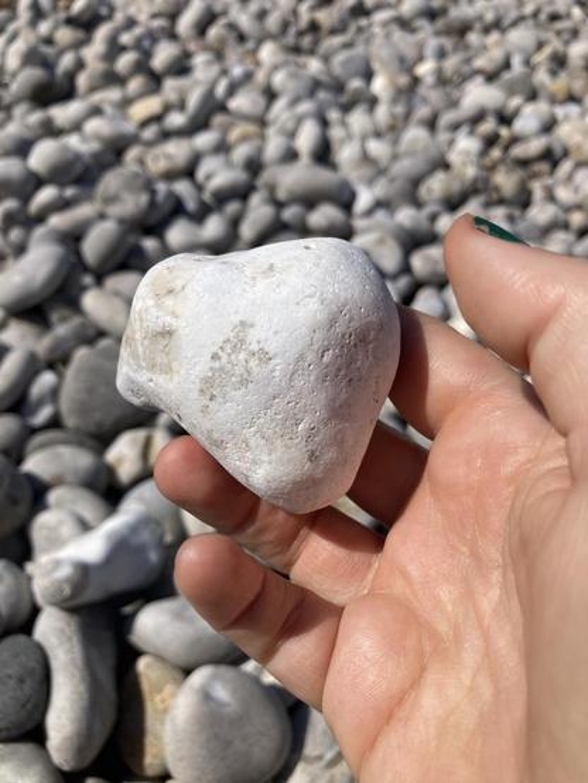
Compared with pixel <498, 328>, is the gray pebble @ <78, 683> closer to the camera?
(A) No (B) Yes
A
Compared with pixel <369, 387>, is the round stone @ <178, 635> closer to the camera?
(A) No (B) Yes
A
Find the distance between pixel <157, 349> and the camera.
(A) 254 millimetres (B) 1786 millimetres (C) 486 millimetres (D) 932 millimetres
C
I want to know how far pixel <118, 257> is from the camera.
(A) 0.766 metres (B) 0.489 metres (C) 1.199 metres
A
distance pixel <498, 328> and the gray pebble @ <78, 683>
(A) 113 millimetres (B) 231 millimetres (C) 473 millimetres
B
